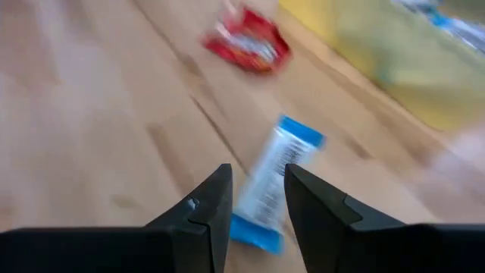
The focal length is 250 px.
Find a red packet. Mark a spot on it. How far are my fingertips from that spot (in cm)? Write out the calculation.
Where the fingertips would meet: at (264, 176), depth ≈ 10.9 cm
Red packet: at (246, 41), depth ≈ 24.0 cm
Ahead = object depth - fingertip depth = 24.0 - 10.9 = 13.1 cm
Right of the fingertips ≈ -0.5 cm
Down from the fingertips ≈ -10.9 cm
Straight-line distance = √(ahead² + right² + down²) = √(13.1² + (-0.5)² + (-10.9)²) = 17.0 cm
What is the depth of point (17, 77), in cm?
21.0
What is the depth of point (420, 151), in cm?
18.9
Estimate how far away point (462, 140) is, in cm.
19.6
